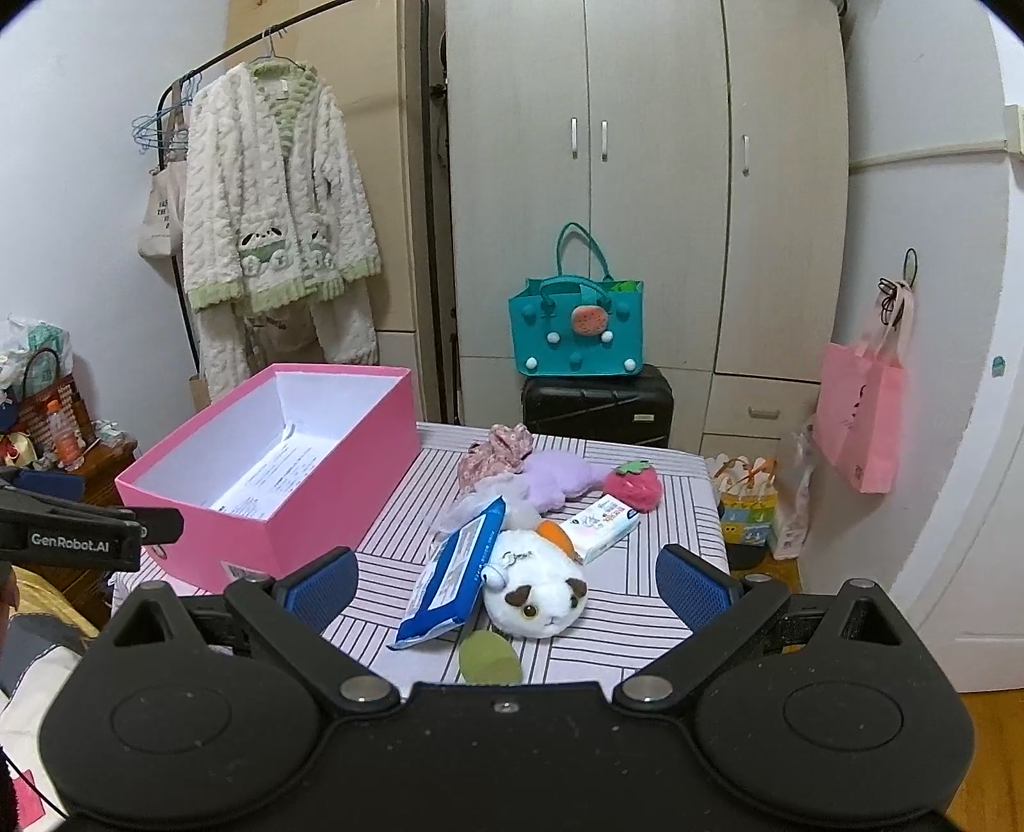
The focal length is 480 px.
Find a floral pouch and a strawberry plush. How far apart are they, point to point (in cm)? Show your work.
Floral pouch: pixel (496, 453), depth: about 49.9 cm
Strawberry plush: pixel (633, 486), depth: about 46.4 cm
Gap in the image plane: about 14.0 cm
Depth gap = 49.9 - 46.4 = 3.5 cm
Total distance = sqrt(gap in the image plane^2 + depth gap^2) = sqrt(14.0^2 + 3.5^2) = 14.4 cm
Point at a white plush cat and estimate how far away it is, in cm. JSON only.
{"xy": [534, 592], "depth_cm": 31.5}
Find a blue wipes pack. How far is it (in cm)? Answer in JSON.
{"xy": [457, 572], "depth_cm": 33.5}
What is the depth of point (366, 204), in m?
1.144
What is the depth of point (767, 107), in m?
0.822
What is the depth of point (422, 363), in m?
1.492
